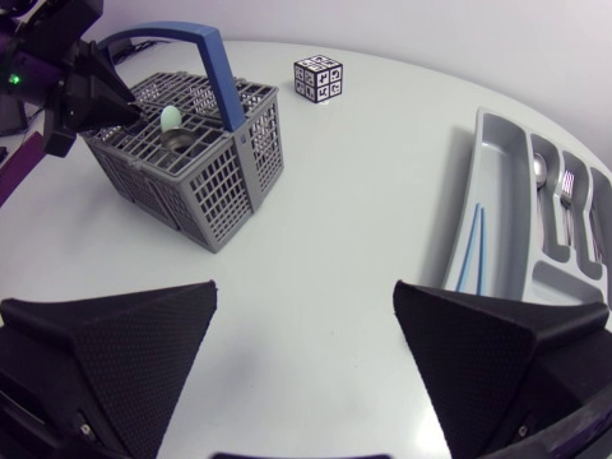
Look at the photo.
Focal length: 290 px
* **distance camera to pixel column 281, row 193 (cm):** 35
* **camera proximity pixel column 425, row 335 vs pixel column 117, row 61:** pixel column 425, row 335
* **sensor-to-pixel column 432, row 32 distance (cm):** 49
